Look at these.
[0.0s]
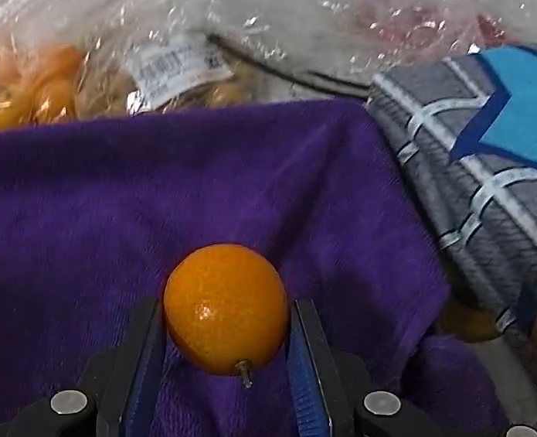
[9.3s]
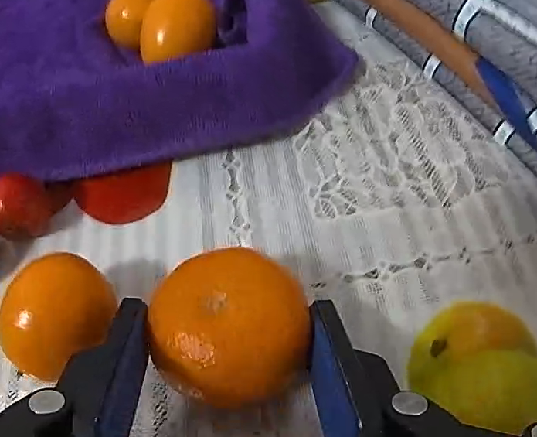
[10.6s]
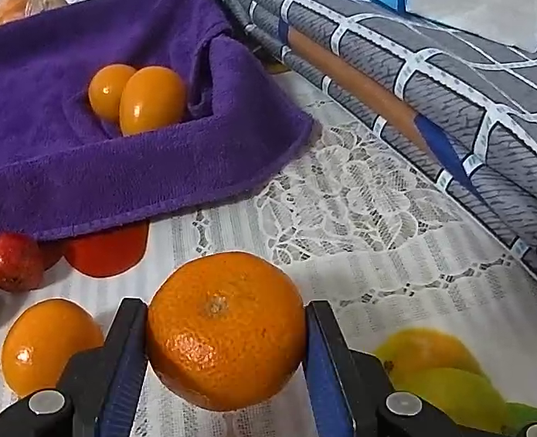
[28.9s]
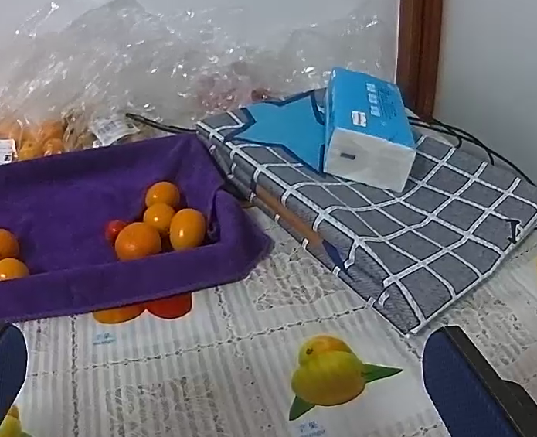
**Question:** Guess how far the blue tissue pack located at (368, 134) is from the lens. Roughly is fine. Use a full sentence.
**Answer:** The camera is separated from the blue tissue pack located at (368, 134) by 44 cm.

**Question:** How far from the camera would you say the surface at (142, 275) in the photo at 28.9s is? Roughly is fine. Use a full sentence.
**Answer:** The distance between the lens and the surface at (142, 275) in the photo at 28.9s is 36 cm.

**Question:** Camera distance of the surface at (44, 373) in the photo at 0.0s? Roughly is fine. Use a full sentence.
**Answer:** The surface at (44, 373) in the photo at 0.0s has a depth from the camera of 16 cm.

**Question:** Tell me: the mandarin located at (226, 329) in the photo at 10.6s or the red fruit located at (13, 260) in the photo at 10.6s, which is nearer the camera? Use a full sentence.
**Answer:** Comparing how far the mandarin located at (226, 329) in the photo at 10.6s and the red fruit located at (13, 260) in the photo at 10.6s are from the camera, the nearer is the mandarin.

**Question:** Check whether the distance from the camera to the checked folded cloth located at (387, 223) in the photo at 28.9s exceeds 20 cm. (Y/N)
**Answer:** Y

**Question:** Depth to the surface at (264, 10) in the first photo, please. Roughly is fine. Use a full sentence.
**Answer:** The camera sees the surface at (264, 10) in the first photo at a depth of 26 cm.

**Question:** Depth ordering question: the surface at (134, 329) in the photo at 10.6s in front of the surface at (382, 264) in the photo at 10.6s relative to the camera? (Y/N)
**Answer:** Y

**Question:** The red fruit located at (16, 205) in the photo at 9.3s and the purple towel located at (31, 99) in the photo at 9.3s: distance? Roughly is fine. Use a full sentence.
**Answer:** The distance separating the red fruit located at (16, 205) in the photo at 9.3s and the purple towel located at (31, 99) in the photo at 9.3s is roughly 4 cm.

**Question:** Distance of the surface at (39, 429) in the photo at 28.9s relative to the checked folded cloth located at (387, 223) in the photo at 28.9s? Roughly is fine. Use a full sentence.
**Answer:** A straight line from the checked folded cloth located at (387, 223) in the photo at 28.9s to the surface at (39, 429) in the photo at 28.9s would be 33 cm long.

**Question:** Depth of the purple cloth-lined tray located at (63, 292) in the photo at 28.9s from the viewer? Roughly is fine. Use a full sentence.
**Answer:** The purple cloth-lined tray located at (63, 292) in the photo at 28.9s appears at a camera distance of 35 cm.

